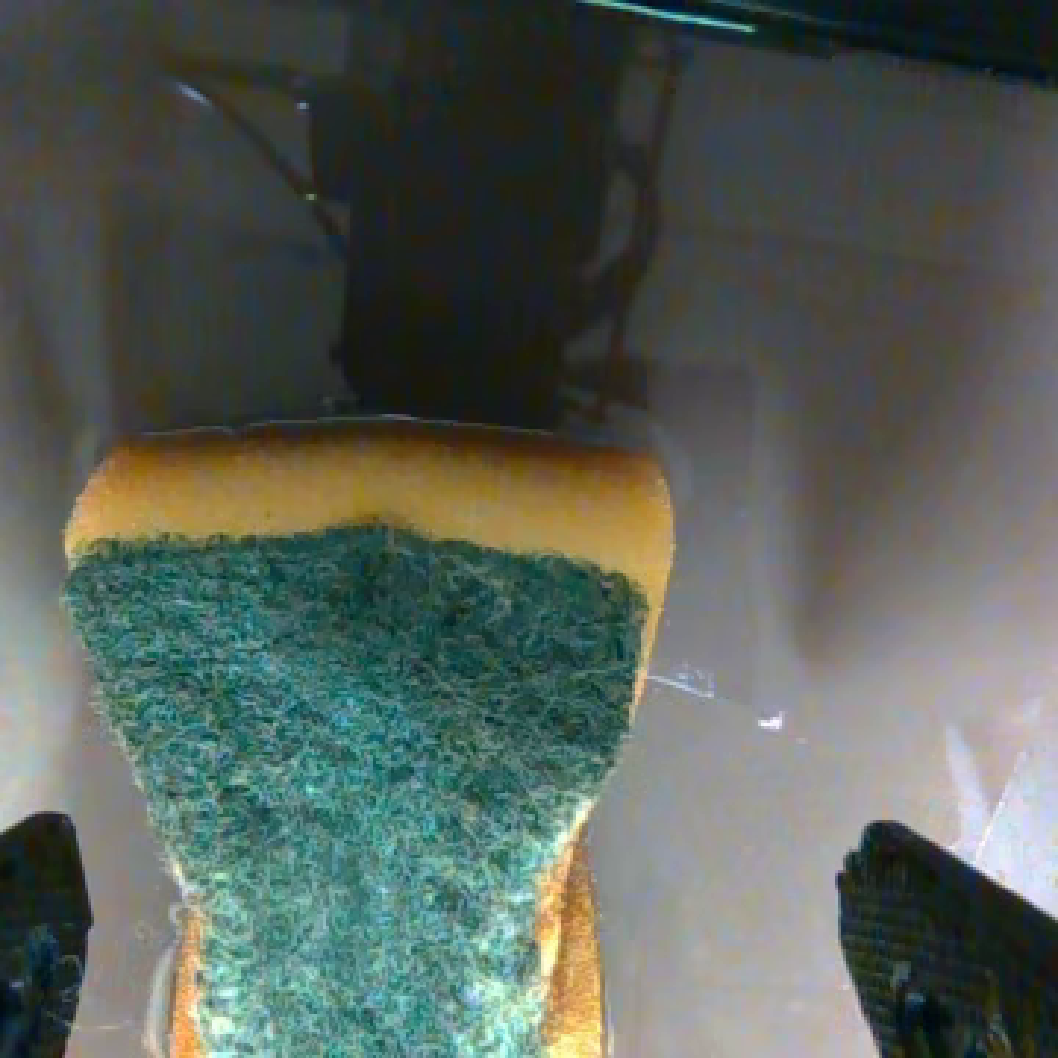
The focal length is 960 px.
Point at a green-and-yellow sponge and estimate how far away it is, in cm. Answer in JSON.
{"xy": [357, 706], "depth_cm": 8.1}
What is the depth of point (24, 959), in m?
0.084
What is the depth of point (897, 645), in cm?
11.3
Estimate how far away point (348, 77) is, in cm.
9.1
